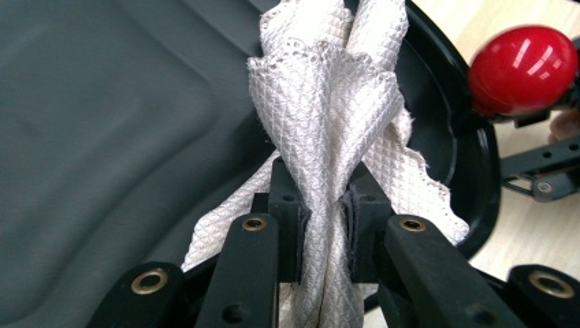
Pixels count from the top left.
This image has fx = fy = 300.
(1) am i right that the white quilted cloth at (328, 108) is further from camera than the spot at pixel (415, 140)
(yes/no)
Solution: no
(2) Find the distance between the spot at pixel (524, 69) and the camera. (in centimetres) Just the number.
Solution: 9.9
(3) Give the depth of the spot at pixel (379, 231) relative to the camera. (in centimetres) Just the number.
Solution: 7.9
